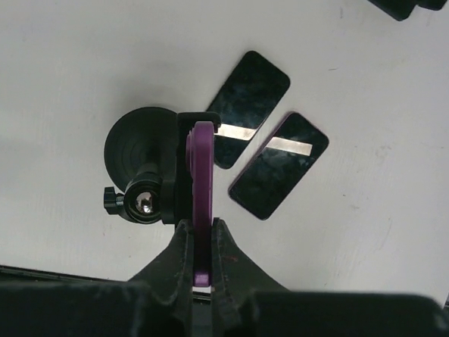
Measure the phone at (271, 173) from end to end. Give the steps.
Real size ≈ 14.4 cm
Edge pixels: (244, 207), (312, 125)
Size in pixels = √((312 - 244)² + (207 - 125)²) = 107 px
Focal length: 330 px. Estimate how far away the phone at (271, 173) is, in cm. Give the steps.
Depth = focal length · real size / size in pixels = 330 · 14.4 / 107 = 44.4 cm
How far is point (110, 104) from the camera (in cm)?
42.1
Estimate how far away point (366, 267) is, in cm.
49.9
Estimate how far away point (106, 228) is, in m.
0.458
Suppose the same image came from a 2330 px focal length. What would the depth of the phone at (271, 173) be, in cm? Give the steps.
Depth = focal length · real size / size in pixels = 2330 · 14.4 / 107 = 313.6 cm
